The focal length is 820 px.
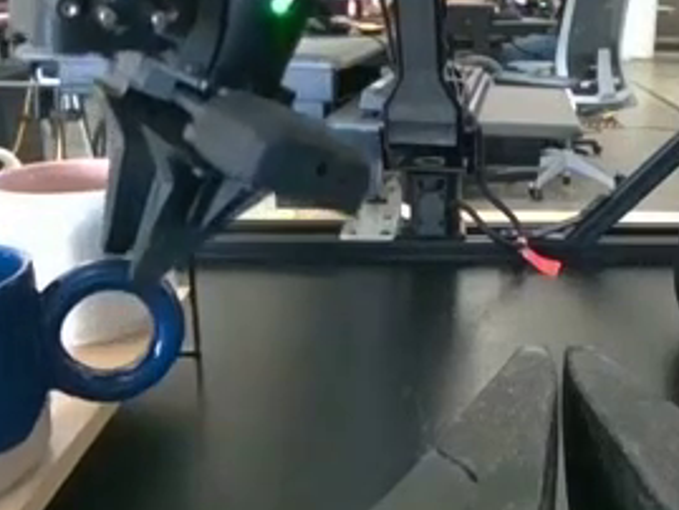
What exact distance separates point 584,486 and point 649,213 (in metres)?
0.779

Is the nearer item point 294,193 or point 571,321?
point 294,193

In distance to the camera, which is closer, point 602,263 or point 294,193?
point 294,193

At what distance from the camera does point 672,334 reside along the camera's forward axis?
23.14 inches

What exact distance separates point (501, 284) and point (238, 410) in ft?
0.903

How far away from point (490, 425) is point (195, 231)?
29.3 cm

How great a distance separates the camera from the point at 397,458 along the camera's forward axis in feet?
1.511

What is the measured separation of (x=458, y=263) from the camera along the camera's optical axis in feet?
2.470

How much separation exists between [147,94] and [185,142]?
3.7cm

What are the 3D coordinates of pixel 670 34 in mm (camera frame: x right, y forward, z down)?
(1897, 4435, -1275)

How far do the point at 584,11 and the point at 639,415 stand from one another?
358.8cm

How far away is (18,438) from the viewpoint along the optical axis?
36.1 cm

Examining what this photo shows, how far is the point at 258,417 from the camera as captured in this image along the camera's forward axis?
1.688 feet

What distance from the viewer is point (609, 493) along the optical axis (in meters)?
0.077

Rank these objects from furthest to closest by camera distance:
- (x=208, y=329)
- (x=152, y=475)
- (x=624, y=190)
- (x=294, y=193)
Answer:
(x=624, y=190)
(x=208, y=329)
(x=152, y=475)
(x=294, y=193)

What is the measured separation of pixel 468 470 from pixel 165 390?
504 mm

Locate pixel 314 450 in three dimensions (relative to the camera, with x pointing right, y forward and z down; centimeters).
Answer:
(-1.2, 47.6, 11.1)

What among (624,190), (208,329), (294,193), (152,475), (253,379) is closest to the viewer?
(294,193)

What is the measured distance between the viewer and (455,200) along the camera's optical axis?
0.748 m

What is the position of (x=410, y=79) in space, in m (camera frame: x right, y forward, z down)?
(0.060, 0.680, -0.146)

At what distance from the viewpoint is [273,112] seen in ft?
0.991

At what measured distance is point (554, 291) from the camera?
675 mm
